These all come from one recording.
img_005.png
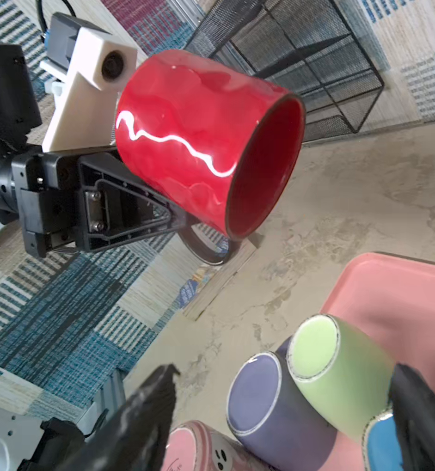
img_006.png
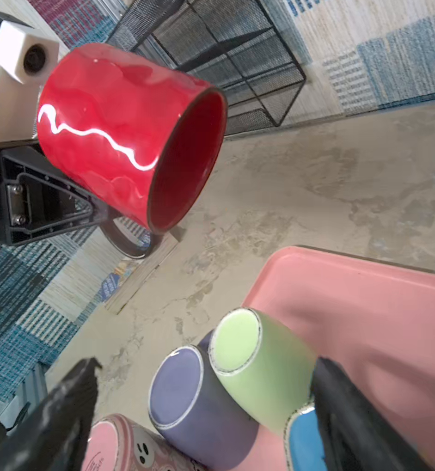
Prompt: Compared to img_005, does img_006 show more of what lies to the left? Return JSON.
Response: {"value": "no"}

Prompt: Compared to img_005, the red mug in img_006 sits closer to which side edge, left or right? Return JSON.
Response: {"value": "left"}

